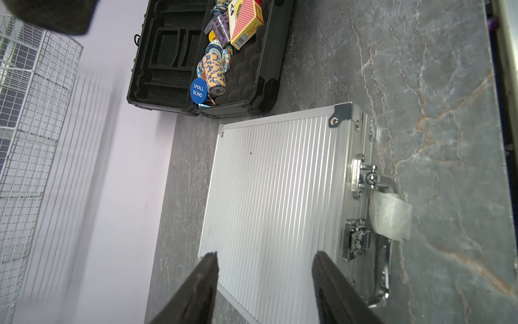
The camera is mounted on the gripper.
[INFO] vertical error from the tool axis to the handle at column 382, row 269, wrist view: Down by 0.07 metres.
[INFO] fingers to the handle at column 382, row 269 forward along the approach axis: 0.04 metres.
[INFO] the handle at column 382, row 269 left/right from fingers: Right by 0.11 metres.
